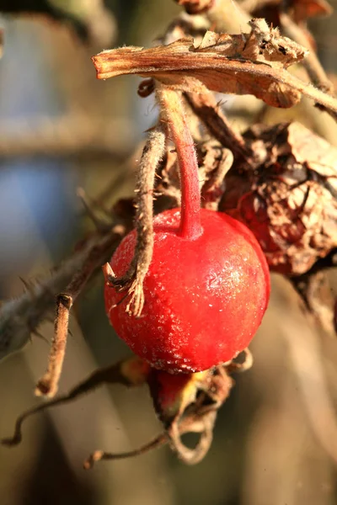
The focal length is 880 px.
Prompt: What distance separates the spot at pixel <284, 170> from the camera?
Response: 128 mm

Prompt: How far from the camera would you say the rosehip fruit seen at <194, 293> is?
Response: 108 mm

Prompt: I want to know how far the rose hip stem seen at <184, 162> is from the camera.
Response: 109 mm

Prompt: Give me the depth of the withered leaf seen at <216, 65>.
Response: 109 mm

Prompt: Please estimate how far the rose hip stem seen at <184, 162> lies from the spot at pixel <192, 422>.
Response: 49 mm

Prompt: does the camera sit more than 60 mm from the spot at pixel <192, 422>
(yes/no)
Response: yes

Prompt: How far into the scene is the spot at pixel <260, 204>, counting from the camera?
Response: 128 mm

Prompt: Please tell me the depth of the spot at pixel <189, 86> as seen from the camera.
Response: 114 mm

